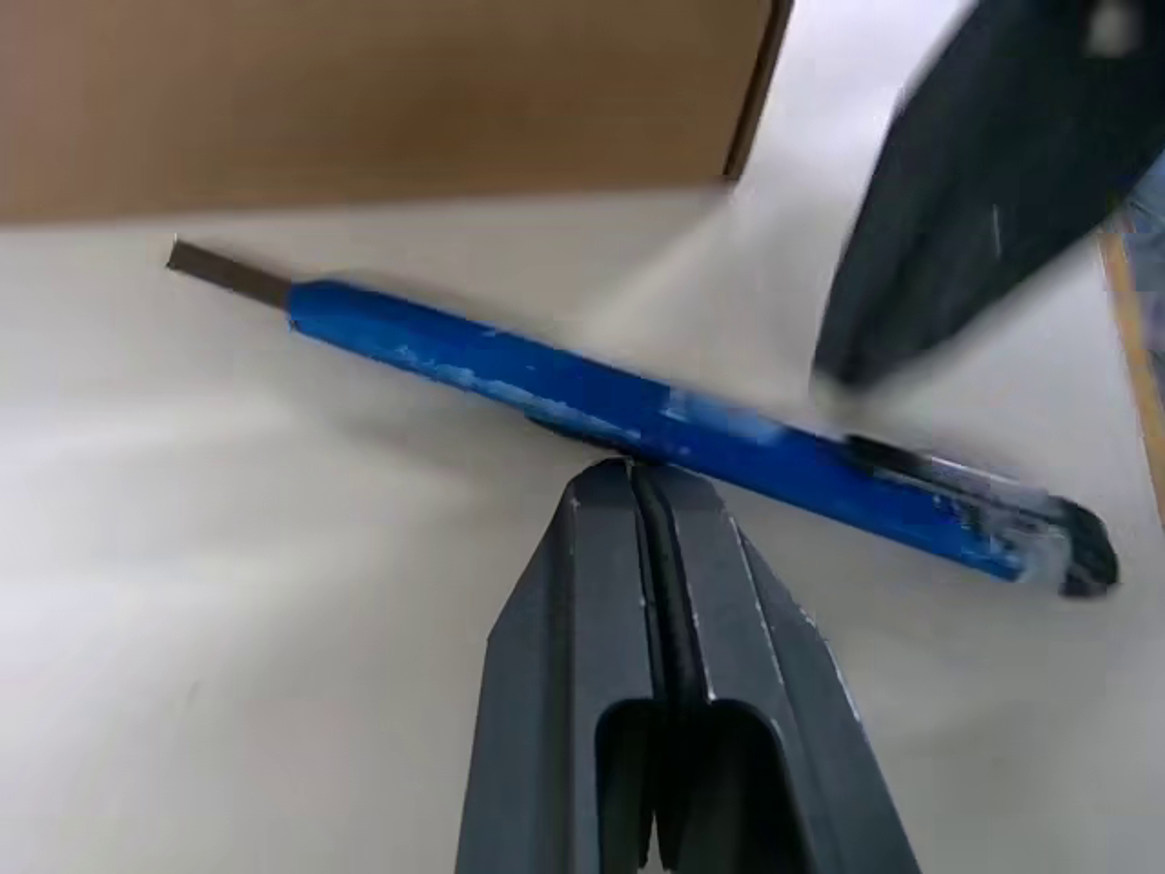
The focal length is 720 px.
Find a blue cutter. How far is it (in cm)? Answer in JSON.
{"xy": [989, 523], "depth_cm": 9.3}
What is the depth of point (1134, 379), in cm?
11.3
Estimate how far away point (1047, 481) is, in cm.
10.7
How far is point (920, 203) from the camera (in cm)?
8.5
